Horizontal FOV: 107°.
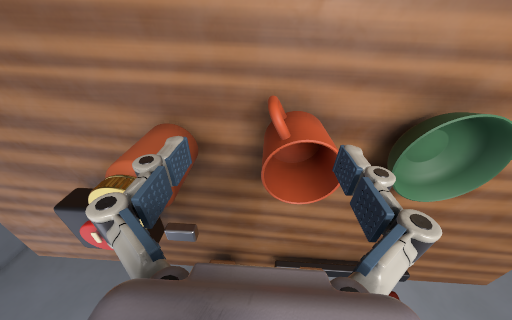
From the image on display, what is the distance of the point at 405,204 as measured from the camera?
344 millimetres

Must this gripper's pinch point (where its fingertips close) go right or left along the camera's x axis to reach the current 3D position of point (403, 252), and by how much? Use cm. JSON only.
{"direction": "right", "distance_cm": 5.2}

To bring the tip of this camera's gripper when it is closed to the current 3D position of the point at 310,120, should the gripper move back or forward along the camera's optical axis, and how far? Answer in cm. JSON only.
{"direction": "forward", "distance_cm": 8.7}

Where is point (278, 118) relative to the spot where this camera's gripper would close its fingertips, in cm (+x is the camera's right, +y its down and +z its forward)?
(1.7, -3.5, 4.4)

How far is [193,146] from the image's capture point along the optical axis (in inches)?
10.76

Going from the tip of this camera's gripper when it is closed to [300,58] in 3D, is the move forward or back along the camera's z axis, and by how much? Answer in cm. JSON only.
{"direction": "forward", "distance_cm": 7.9}

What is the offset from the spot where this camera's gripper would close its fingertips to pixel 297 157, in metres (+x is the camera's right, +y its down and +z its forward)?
(0.058, 0.001, 0.150)

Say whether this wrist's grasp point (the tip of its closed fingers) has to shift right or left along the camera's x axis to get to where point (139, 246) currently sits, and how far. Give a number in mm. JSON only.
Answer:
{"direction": "left", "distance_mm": 46}

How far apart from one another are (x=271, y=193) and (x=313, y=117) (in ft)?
0.36

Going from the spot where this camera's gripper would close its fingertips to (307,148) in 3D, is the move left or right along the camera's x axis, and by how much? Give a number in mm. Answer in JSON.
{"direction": "right", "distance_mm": 71}

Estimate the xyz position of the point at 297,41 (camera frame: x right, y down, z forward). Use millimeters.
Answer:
(46, -131, 210)

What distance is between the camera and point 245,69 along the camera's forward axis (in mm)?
229

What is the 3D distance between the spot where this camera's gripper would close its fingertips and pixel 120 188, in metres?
0.13

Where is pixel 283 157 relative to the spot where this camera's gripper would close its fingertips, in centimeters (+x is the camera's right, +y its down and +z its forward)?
(3.7, 0.1, 15.2)

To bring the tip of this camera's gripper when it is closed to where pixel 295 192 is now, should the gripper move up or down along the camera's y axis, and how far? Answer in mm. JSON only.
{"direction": "down", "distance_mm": 47}

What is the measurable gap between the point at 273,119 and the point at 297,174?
0.377 feet

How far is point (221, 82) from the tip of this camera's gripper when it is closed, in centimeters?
14.3

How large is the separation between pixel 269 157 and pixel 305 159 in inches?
4.51

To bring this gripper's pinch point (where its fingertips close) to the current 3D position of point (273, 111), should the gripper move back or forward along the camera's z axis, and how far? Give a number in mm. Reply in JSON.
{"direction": "forward", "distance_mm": 45}

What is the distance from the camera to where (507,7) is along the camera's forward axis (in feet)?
0.61
